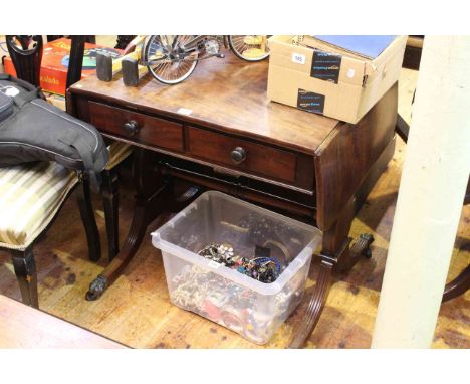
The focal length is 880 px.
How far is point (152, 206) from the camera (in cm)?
297.3
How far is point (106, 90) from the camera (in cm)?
255.5
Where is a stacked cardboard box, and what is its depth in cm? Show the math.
Position in the image: (330, 75)
Edges: (269, 73), (398, 78)
Size in pixels = sqrt((398 - 269)^2 + (78 - 73)^2) = 129 px
Real size ≈ 34.6 cm
Depth = focal length * real size / size in pixels = 880 * 34.6 / 129 = 236.0 cm
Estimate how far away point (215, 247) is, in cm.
287.2
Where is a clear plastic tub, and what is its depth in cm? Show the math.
Position in the image: (226, 281)
Edges: (156, 231), (302, 292)
Size in pixels = sqrt((302 - 156)^2 + (292 - 231)^2) = 158 px
Real size ≈ 49.5 cm
Depth = focal length * real size / size in pixels = 880 * 49.5 / 158 = 275.7 cm
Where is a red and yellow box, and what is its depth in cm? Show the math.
Position in the image: (61, 63)
Edges: (6, 72), (121, 50)
Size in pixels = sqrt((121 - 6)^2 + (72 - 50)^2) = 117 px
Real size ≈ 40.0 cm
Depth = focal length * real size / size in pixels = 880 * 40.0 / 117 = 300.9 cm
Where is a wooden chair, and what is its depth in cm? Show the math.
Position in the image: (112, 148)
Edges: (58, 35), (114, 256)
Size in pixels = sqrt((114 - 58)^2 + (256 - 35)^2) = 228 px
Real size ≈ 72.6 cm
Depth = focal length * real size / size in pixels = 880 * 72.6 / 228 = 280.2 cm
